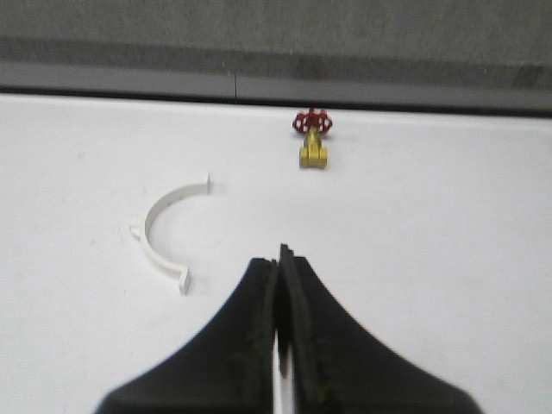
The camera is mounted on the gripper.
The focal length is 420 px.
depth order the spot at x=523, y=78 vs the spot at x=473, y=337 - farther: The spot at x=523, y=78
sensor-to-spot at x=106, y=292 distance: 41 centimeters
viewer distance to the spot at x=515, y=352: 38 centimeters
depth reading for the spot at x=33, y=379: 36 centimeters
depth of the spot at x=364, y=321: 40 centimeters
